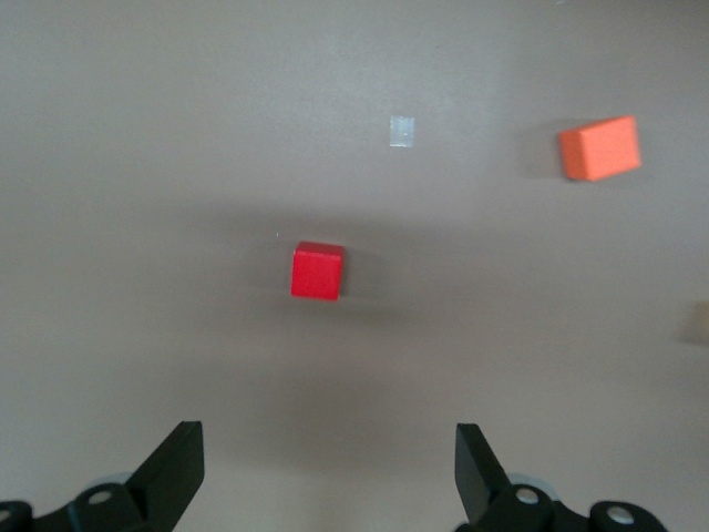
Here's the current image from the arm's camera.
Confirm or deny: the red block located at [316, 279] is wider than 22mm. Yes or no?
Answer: Yes.
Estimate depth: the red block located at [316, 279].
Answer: 43.8cm.
